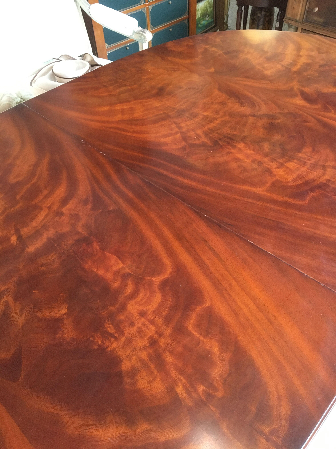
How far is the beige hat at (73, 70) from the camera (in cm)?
182.3
